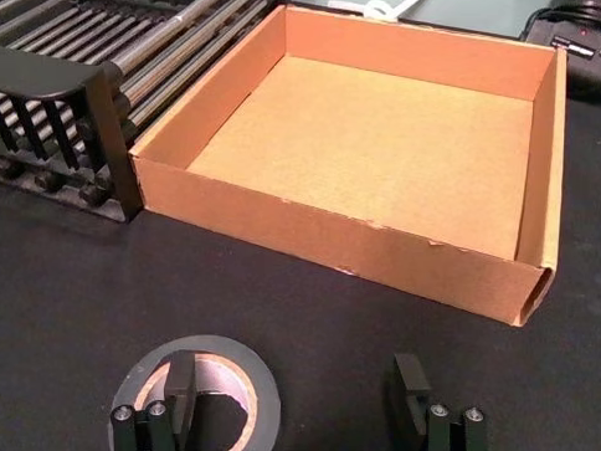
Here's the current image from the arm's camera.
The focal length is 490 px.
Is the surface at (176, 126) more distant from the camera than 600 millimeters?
No
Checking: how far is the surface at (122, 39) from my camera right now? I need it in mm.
About 405 millimeters.
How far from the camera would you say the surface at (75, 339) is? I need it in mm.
Roughly 216 millimeters.
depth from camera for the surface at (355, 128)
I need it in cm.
About 32.9 centimeters.
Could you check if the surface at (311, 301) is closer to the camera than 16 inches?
Yes
